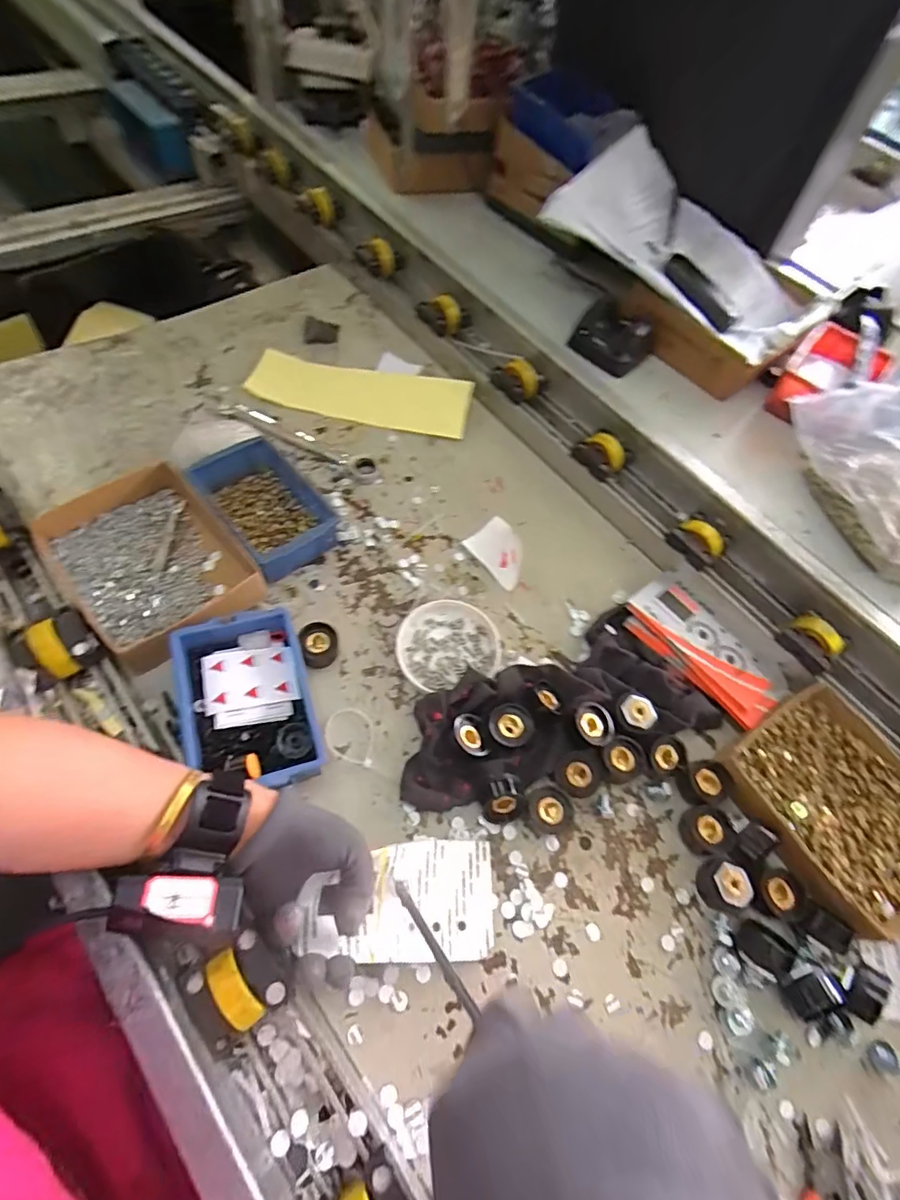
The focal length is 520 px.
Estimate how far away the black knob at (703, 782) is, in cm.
46.7
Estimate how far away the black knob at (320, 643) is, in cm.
48.9
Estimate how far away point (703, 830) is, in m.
0.432
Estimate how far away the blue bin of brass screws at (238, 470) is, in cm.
54.6
